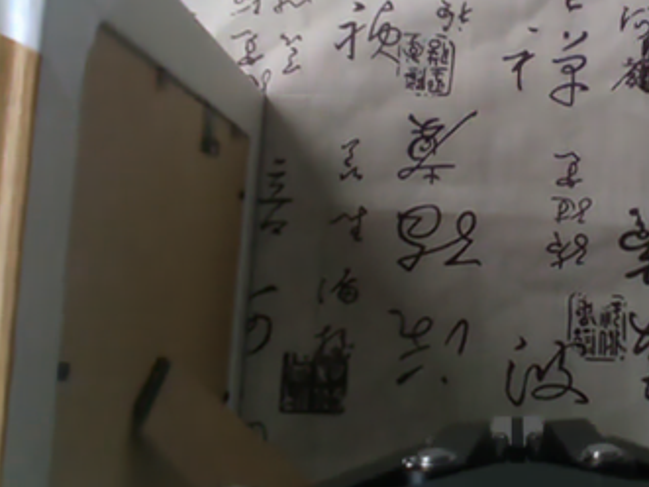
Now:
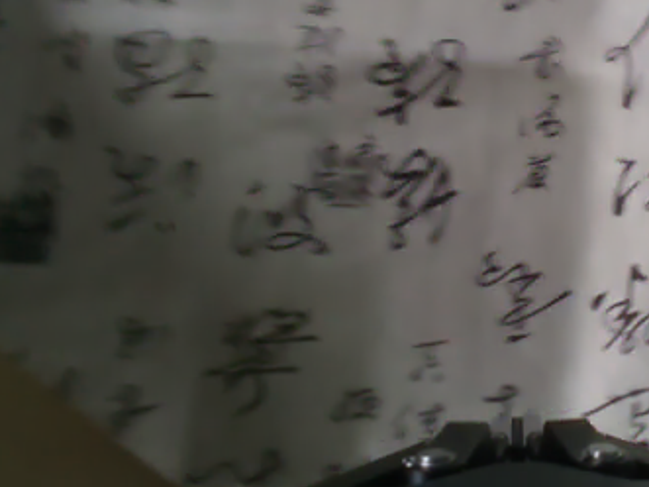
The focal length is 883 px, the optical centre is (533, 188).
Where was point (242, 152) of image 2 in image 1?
[507, 312]
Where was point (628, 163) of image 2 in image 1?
out of view
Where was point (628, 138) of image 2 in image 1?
out of view
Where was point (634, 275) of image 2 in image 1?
out of view
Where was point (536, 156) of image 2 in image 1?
out of view
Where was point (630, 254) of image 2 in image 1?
out of view
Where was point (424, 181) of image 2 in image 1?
out of view
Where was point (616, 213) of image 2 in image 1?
out of view
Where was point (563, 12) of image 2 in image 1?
out of view
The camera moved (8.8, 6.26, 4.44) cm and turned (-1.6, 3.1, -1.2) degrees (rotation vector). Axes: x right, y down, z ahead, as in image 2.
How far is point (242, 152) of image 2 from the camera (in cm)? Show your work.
Match in image 1: (507, 312)
Lens distortion: small
Corrected for the turn = (507, 312) rotated by (1.6, -3.1, 1.2) degrees = (457, 286)
Parallax in x = 457 − 242 = 215 px
Pixels from centre = 457 − 533 = -76 px
Depth = (focal length × move right − pixels from centre × move ahead) / parallax = (883 × 8.8 − (-76) × 4.44) / 215 = (7770.4 − (-337.44)) / 215 = 8107.84 / 215 = 37.7 cm
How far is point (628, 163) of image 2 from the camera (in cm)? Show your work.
Match in image 1: out of view, so can't triangulate
Depth ≈ 38.0 cm
